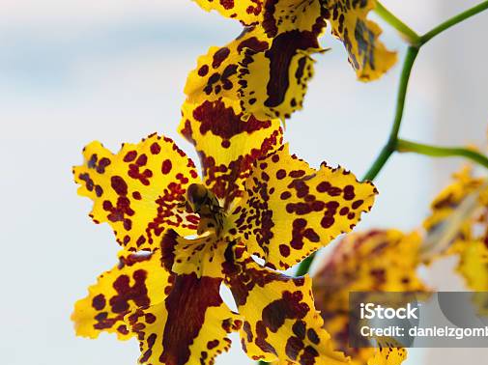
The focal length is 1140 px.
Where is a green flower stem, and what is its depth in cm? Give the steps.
Location: (397, 116)
Edges: (373, 179), (416, 46)
Span in the image = sqrt((416 - 373)^2 + (179 - 46)^2) = 140 px
True span: about 3.1 cm
Distance from the camera = focal length * true span / span in the image = 1140 * 3.1 / 140 = 25.2 cm
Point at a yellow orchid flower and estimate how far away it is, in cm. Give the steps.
Location: (215, 248)
Edges: (122, 251), (354, 225)
Span in the image = sqrt((354 - 122)^2 + (251 - 225)^2) = 233 px
True span: about 4.9 cm
Distance from the camera = focal length * true span / span in the image = 1140 * 4.9 / 233 = 24.0 cm
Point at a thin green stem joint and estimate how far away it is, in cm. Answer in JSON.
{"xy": [450, 153], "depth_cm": 28.6}
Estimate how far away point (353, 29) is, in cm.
22.0
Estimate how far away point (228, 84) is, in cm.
22.7
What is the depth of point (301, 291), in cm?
23.6
